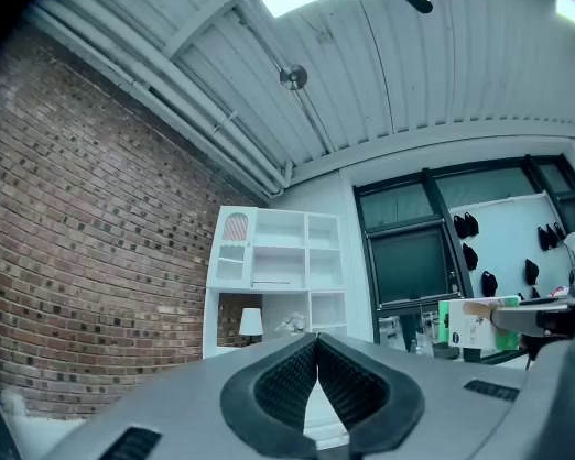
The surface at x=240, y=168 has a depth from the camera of 1.8 metres.
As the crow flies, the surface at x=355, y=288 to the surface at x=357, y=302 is 0.1 metres.
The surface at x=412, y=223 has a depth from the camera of 1.4 metres.
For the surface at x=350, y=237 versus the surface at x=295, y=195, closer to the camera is the surface at x=350, y=237.
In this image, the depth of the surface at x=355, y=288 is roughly 1.3 metres.
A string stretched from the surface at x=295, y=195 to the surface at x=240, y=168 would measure 0.7 metres.
